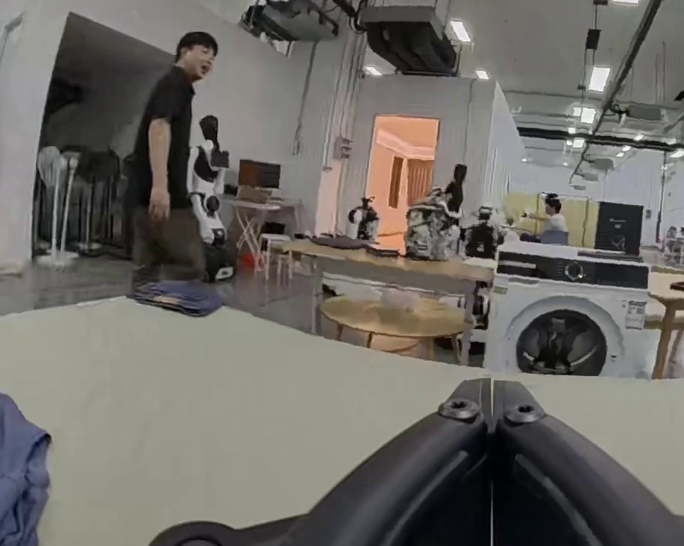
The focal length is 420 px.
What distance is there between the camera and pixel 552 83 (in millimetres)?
7349

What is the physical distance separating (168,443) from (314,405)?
1.002 ft

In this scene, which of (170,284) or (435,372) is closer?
(435,372)

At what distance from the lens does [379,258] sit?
1.82m

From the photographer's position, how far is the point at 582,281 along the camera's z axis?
53.08 inches

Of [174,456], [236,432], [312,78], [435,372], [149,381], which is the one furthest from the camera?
[312,78]

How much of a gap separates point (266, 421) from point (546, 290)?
43.42 inches

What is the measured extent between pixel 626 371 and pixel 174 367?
4.849 feet

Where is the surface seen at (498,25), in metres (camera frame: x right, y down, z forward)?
(3.072, -5.280, 7.504)

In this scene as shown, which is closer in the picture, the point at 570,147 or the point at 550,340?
the point at 550,340

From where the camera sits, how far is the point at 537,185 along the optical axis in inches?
303.27

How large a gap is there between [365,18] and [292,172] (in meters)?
2.60

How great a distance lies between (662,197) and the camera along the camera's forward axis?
628.3 centimetres

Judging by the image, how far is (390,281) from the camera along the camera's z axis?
1755 mm

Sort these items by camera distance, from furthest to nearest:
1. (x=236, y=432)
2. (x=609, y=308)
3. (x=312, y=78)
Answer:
(x=312, y=78) → (x=609, y=308) → (x=236, y=432)

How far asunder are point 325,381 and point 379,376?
0.13m

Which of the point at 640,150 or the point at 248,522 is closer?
the point at 248,522

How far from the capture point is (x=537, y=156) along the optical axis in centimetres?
761.1

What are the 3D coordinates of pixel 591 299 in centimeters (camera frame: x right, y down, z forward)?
(88.0, 12.1, 133.9)

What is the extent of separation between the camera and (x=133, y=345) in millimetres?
982

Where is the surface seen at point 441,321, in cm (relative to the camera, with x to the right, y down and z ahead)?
(46.4, 23.8, 200.2)

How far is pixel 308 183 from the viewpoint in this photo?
257.62 inches

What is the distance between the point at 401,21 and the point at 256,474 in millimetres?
5619
